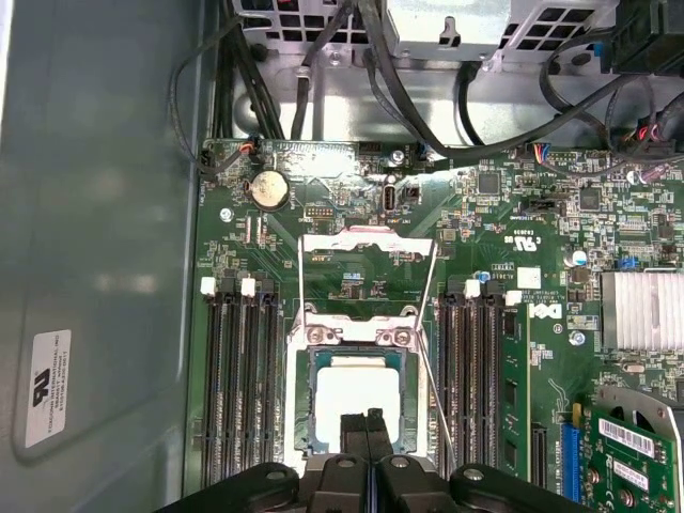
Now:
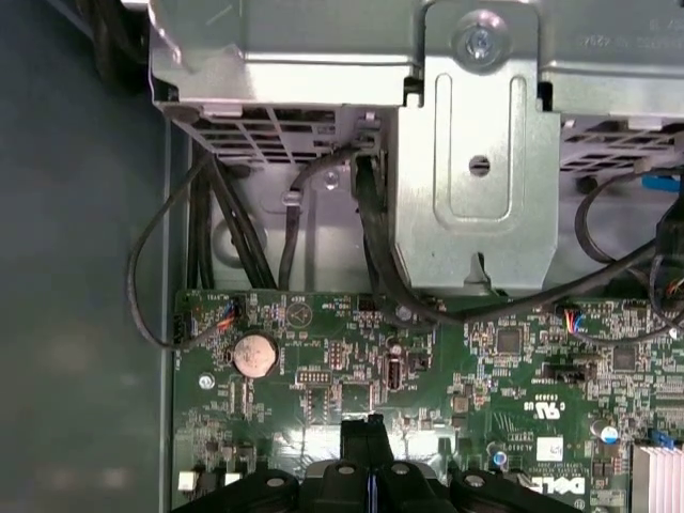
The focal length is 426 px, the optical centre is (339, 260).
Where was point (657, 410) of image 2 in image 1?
[621, 245]
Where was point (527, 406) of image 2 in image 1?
[507, 239]
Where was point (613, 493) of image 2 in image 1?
[587, 318]
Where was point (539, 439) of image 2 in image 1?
[519, 269]
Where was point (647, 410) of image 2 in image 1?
[612, 245]
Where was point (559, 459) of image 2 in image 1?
[538, 286]
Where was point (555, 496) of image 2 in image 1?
[536, 321]
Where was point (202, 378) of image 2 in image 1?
[223, 212]
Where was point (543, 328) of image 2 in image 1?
[518, 173]
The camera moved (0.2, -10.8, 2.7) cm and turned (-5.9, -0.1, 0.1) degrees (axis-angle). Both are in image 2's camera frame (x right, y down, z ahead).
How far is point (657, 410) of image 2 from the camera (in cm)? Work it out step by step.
Same point in image 1: (621, 245)
Lens distortion: small
Without the rotation = (621, 245) rotated by (5.9, 0.1, -0.1) degrees = (625, 200)
Shift in y = 200 − 410 = -210 px
Pixels from centre = 200 − 260 = -60 px
Depth = (focal length × move down − pixels from centre × move ahead) / shift = (426 × (-10.8) − (-60) × 2.7) / (-210) = (-4600.8 − (-162)) / (-210) = -4438.8 / (-210) = 21.1 cm
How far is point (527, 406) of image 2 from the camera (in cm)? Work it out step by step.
Same point in image 1: (507, 239)
Lens distortion: small
Without the rotation = (507, 239) rotated by (5.9, 0.1, -0.1) degrees = (510, 194)
Shift in y = 194 − 406 = -212 px
Pixels from centre = 194 − 260 = -66 px
Depth = (focal length × move down − pixels from centre × move ahead) / shift = (426 × (-10.8) − (-66) × 2.7) / (-212) = (-4600.8 − (-178.2)) / (-212) = -4422.6 / (-212) = 20.9 cm
